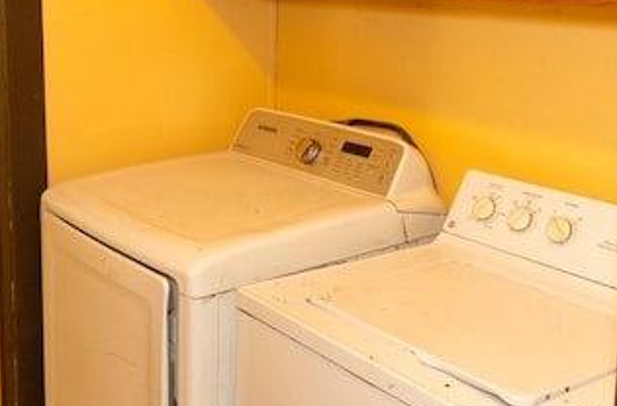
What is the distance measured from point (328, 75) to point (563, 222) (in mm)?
924

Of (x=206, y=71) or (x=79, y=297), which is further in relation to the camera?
(x=206, y=71)

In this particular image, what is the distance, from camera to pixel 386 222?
1925 mm

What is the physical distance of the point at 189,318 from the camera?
5.35 feet

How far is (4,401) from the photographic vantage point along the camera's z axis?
2.28 m

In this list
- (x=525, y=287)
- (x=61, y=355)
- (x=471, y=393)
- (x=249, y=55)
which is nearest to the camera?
(x=471, y=393)

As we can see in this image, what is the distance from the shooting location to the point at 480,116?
2019 millimetres

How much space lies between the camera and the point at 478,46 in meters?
2.00

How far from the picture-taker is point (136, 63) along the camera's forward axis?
2303mm

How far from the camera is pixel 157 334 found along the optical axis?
1.69m

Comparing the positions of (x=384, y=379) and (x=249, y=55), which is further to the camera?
(x=249, y=55)

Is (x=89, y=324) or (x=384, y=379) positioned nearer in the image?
(x=384, y=379)

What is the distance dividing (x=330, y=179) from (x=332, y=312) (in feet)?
2.15

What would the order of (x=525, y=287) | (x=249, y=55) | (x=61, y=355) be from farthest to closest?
(x=249, y=55)
(x=61, y=355)
(x=525, y=287)

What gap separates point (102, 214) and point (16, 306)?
1.46ft

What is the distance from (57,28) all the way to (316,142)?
2.18 feet

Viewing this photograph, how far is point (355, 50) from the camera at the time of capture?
232cm

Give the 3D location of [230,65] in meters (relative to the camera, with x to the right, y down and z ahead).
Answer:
(-0.21, -0.38, 2.49)

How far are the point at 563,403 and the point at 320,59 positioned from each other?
1402mm

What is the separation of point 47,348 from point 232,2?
1010mm

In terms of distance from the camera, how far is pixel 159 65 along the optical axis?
2349 mm

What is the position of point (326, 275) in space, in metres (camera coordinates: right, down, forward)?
(0.03, 0.14, 1.72)

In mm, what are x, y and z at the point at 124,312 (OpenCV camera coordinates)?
(-359, 213, 1794)
